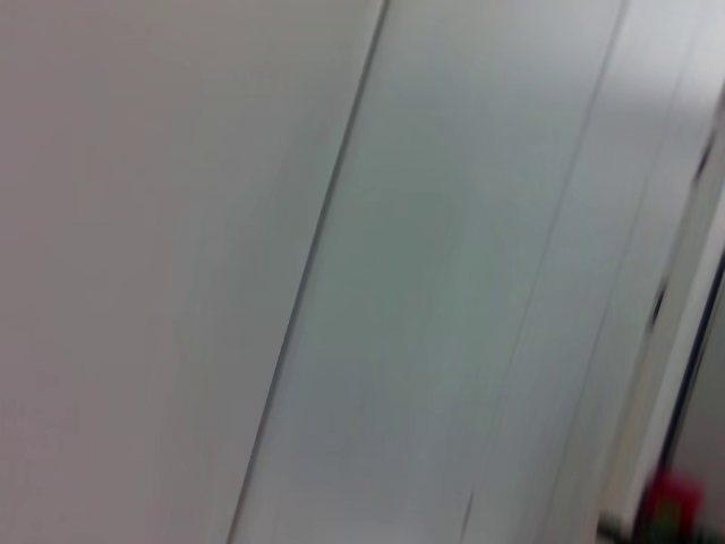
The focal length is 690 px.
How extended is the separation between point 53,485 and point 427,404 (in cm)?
32.4

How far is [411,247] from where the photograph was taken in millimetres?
449

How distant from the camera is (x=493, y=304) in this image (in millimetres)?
604

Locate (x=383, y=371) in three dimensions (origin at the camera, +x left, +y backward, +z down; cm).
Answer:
(-1.9, -46.0, 6.4)

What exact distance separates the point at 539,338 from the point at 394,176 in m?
0.405

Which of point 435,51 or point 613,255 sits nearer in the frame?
point 435,51

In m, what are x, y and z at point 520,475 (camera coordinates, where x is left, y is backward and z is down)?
(-0.195, -0.819, 0.237)

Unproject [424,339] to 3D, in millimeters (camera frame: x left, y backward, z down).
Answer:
(-51, -504, 47)

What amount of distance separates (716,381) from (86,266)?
250.2 cm

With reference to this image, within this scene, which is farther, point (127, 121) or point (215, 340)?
point (215, 340)

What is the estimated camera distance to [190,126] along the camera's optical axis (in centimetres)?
26.6

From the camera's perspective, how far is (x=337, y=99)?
33.8 cm

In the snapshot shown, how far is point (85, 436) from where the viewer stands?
0.269 metres

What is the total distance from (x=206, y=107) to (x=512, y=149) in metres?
0.333

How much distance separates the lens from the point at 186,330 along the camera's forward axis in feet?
0.976

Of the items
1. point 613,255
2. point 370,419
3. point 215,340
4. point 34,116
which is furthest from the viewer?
point 613,255

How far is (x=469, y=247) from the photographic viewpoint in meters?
0.529

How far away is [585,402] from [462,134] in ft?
2.172

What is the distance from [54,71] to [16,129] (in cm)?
2.1

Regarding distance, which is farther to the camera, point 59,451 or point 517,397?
point 517,397

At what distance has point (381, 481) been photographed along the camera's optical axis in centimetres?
50.2

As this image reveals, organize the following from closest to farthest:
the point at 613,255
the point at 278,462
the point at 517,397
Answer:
1. the point at 278,462
2. the point at 517,397
3. the point at 613,255

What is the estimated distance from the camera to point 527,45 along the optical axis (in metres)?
0.512
